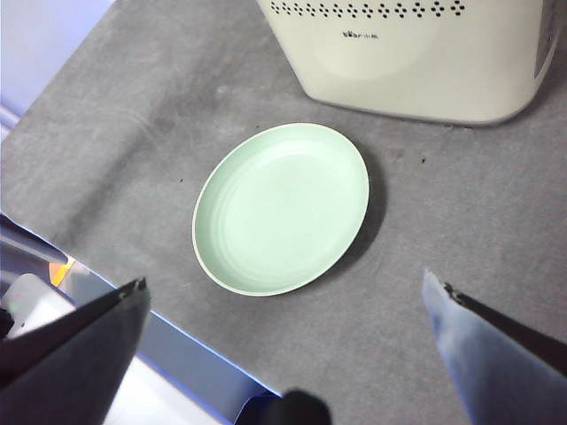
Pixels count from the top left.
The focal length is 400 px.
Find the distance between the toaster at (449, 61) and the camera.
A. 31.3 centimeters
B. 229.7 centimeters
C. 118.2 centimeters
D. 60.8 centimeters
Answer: A
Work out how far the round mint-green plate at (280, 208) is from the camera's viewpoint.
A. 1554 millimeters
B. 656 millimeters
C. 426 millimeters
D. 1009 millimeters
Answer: C
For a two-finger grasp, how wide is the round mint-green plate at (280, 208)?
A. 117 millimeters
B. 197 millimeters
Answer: B
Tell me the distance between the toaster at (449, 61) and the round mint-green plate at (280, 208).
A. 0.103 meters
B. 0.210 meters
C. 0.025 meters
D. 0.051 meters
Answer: B
